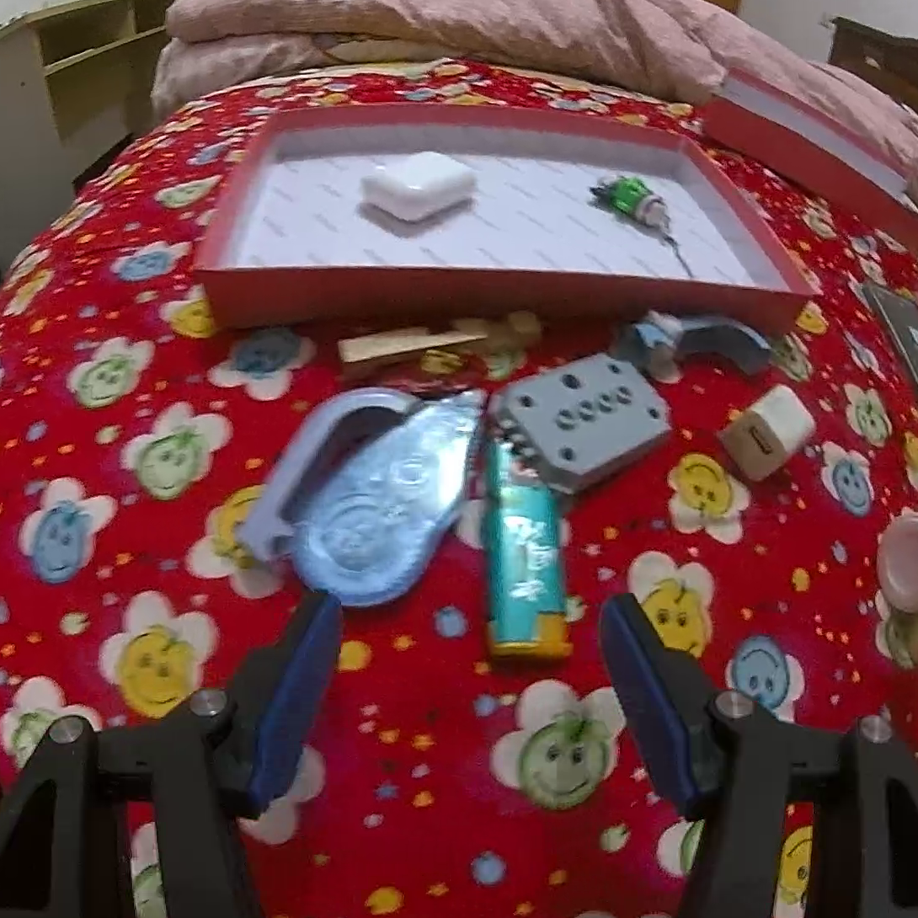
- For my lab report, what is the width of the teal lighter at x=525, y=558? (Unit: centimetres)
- 2.3 centimetres.
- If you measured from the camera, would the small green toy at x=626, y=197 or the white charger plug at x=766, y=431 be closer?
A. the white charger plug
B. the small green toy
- A
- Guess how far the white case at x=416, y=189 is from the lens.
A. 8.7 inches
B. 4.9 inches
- A
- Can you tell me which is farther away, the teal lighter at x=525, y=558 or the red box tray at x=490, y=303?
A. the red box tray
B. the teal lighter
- A
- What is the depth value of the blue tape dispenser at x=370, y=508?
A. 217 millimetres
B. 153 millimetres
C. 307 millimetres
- B
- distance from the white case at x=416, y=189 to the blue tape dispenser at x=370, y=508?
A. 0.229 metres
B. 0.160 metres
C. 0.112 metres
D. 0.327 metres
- B
